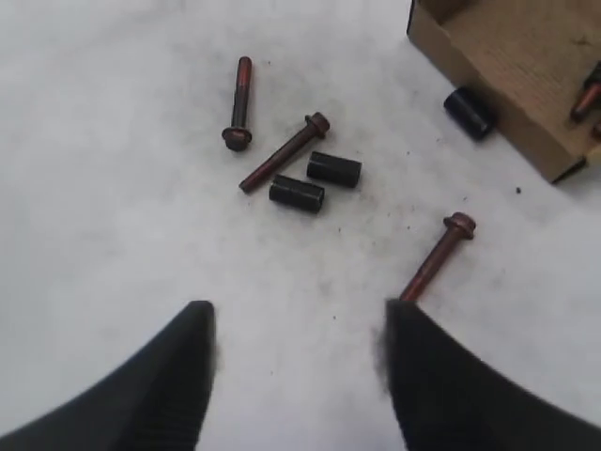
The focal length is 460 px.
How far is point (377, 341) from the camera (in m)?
0.278
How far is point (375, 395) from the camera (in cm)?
26.9
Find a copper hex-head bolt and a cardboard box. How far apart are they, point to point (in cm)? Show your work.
Copper hex-head bolt: pixel (315, 127), depth ≈ 31.1 cm
Cardboard box: pixel (527, 54), depth ≈ 32.8 cm
Gap in the image plane ≈ 15.9 cm
Depth gap = 32.8 - 31.1 = 1.7 cm
Total distance = √(gap in the image plane² + depth gap²) = √(15.9² + 1.7²) = 16.0 cm
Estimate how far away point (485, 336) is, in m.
0.274
